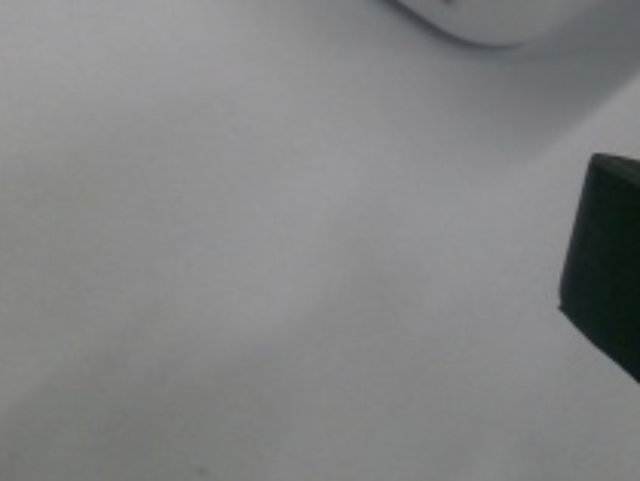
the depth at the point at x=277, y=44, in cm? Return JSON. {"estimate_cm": 18.9}
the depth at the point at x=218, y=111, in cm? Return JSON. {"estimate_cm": 17.1}
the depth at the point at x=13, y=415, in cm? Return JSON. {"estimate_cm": 11.9}
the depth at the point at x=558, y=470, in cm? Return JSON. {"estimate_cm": 14.0}
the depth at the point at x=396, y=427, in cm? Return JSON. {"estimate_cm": 13.6}
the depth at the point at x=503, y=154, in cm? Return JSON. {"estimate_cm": 18.4}
